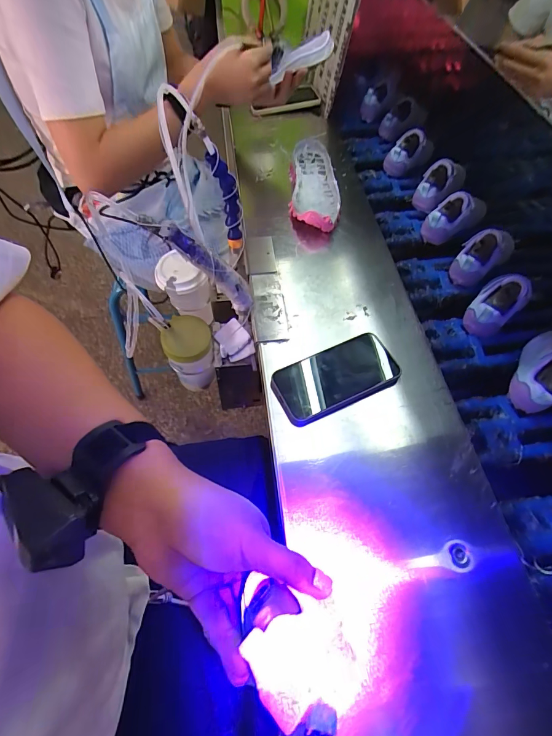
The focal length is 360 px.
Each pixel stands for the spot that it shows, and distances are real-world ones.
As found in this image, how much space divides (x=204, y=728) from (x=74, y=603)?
10.31 inches

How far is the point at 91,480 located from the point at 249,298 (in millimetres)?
368

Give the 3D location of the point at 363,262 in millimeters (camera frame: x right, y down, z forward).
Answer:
(148, -178, 609)

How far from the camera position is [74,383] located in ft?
1.007

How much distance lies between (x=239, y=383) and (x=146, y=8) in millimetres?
682

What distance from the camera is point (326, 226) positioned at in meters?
0.620

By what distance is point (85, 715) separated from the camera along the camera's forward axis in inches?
11.32

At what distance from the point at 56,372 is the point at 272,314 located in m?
0.307

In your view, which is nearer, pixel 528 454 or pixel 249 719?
pixel 249 719

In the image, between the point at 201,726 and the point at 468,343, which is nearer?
the point at 201,726

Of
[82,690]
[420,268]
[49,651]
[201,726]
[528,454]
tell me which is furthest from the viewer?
[420,268]

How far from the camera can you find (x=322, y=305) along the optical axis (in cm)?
55.5

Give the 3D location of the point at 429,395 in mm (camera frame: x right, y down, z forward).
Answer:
(202, 37, 475)

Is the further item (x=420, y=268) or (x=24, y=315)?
(x=420, y=268)

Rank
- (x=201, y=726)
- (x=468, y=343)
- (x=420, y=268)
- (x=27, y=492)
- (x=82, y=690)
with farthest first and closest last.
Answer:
1. (x=420, y=268)
2. (x=468, y=343)
3. (x=201, y=726)
4. (x=82, y=690)
5. (x=27, y=492)

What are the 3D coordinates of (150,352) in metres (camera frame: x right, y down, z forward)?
(-0.506, -0.063, 1.460)

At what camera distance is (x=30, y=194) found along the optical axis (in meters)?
0.804

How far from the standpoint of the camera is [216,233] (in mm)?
855

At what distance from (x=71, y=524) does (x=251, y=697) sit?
386 mm

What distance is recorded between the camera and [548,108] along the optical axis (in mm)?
781

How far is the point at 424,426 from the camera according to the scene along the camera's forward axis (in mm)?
461

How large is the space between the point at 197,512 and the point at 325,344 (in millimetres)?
323

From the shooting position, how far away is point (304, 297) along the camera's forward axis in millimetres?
564
